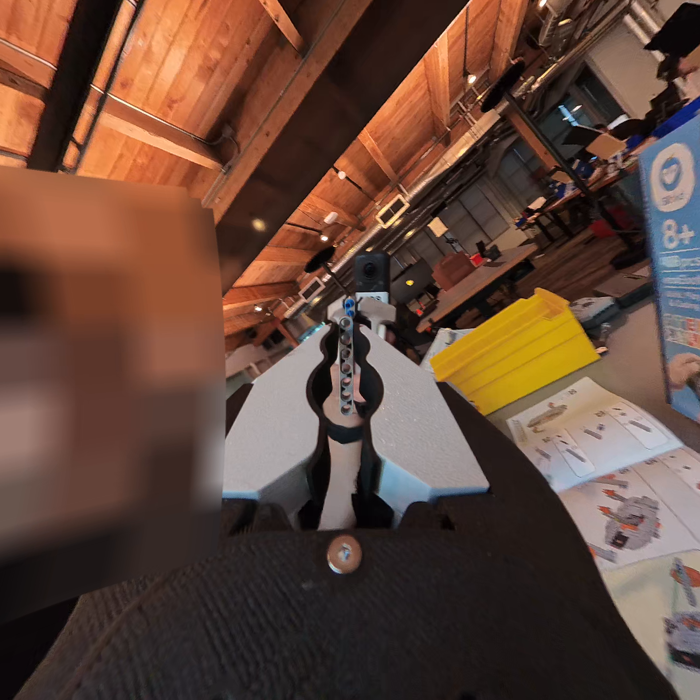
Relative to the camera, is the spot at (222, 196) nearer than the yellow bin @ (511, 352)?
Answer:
no
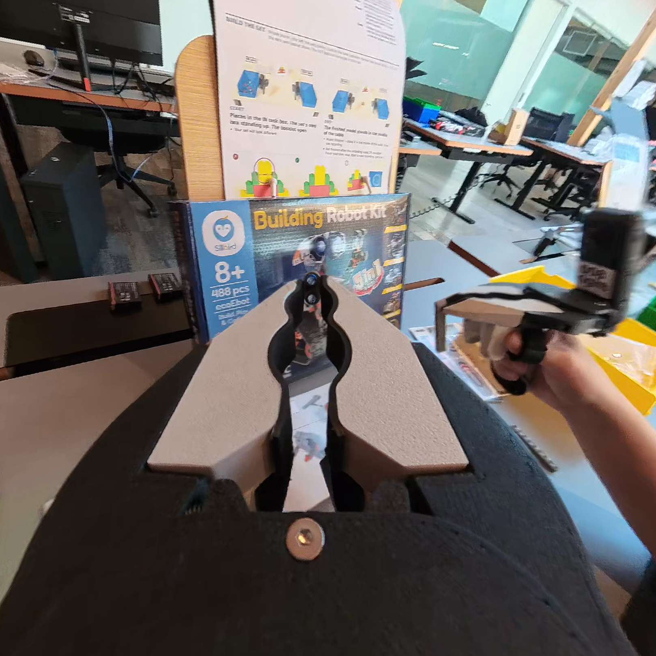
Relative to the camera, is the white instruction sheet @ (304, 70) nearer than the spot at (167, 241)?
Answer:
yes
